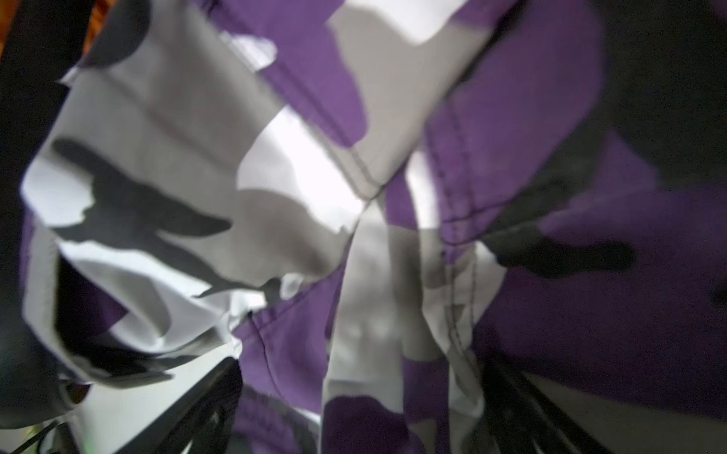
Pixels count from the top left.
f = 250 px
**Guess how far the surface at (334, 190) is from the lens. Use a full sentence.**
The picture puts the surface at (334, 190) at a depth of 95 millimetres.

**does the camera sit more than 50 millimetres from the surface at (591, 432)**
yes

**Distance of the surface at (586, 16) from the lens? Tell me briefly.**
The camera depth at the surface at (586, 16) is 67 millimetres.

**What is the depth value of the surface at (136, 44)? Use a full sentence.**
From the viewpoint of this photo, the surface at (136, 44) is 88 millimetres away.

